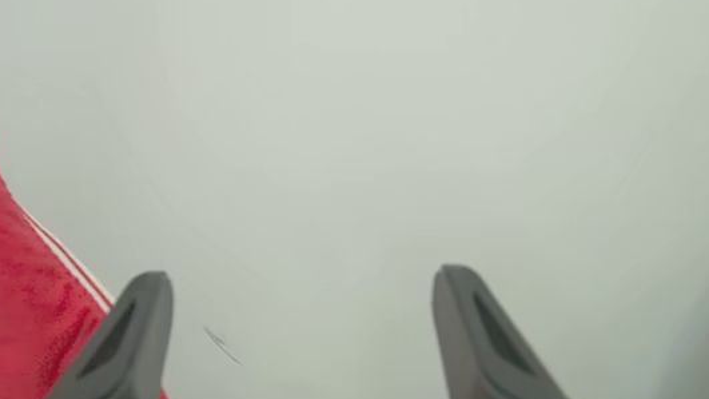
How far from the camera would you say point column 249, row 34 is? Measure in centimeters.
Around 57.3 centimeters.

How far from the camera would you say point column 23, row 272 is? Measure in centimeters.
Around 16.7 centimeters.

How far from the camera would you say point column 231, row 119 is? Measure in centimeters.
Around 61.1 centimeters.

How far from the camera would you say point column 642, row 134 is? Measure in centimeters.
Around 54.0 centimeters.

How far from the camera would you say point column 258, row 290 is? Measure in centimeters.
Around 68.9 centimeters.

